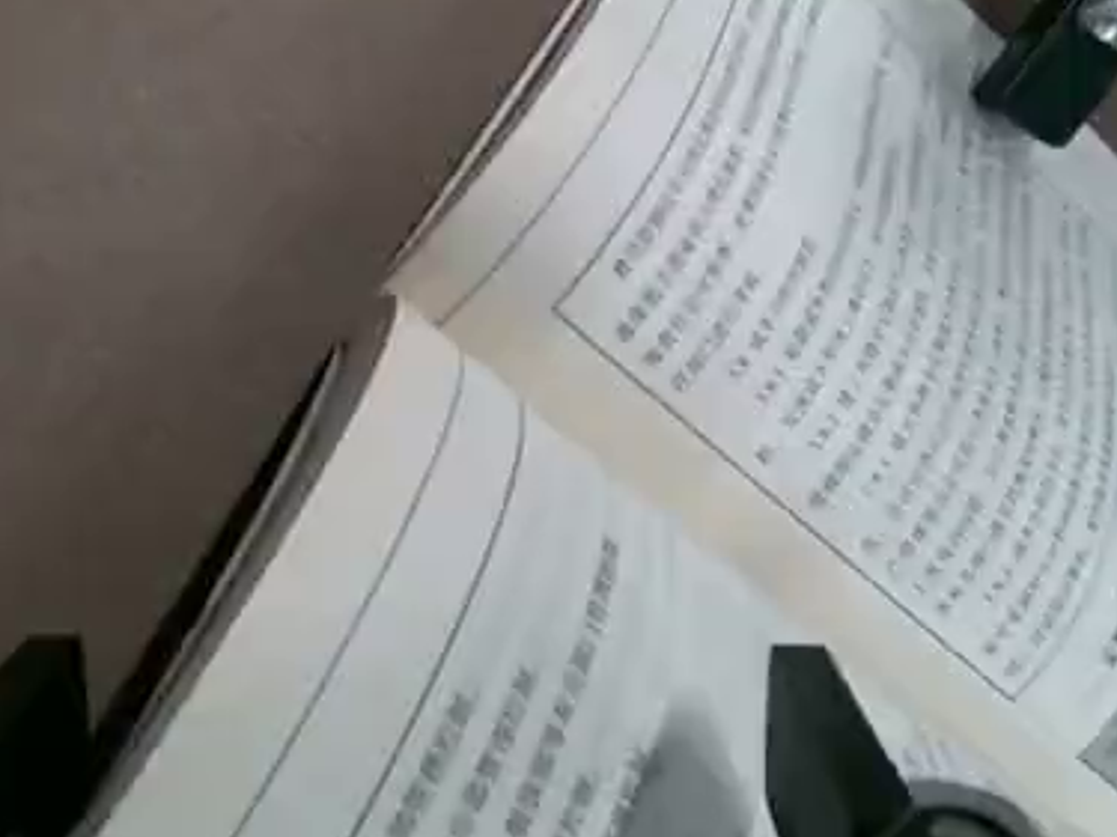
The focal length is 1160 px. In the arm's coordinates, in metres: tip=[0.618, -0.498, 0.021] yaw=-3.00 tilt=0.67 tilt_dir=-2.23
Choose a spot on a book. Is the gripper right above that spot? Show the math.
Book: at (850, 272)
Where the gripper would land: (435, 661)
Offset right in the picture ≈ 0.087 m
Offset up in the picture ≈ 0.070 m
Picture right, in the arm's axes = (cos(yaw), sin(yaw)) = (cos(-3.00), sin(-3.00)) = (-0.990, -0.141)
Picture up, in the arm's axes = (-sin(yaw), cos(yaw)) = (0.141, -0.990)
Move = offset right * picture right + offset up * picture up = 0.087 * (-0.990, -0.141) + 0.070 * (0.141, -0.990) = (-0.076, -0.082) m
Goal = tip + move = (0.618, -0.498) + (-0.076, -0.082) = (0.542, -0.580) m
Distance to move = sqrt((-0.076)^2 + (-0.082)^2) = 0.112 m
Lined up (within 0.02 m)? 0.112 >= 0.02, so no
